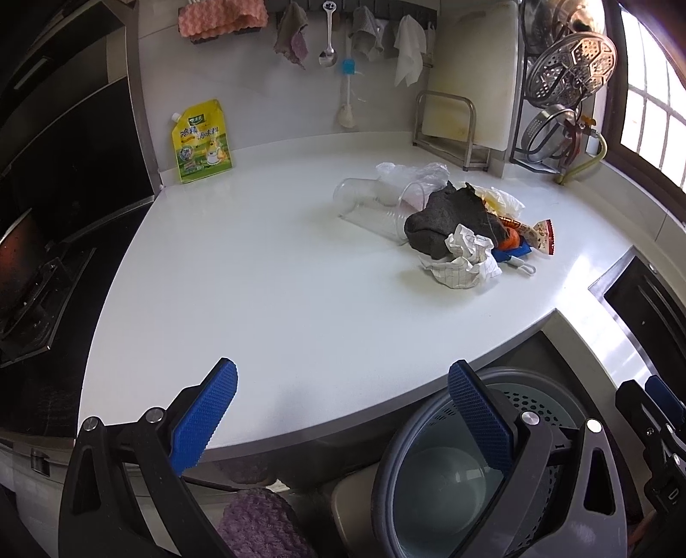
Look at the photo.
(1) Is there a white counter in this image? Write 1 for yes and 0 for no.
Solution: 1
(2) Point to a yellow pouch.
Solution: [202, 141]
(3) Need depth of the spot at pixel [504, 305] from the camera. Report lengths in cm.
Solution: 22.0
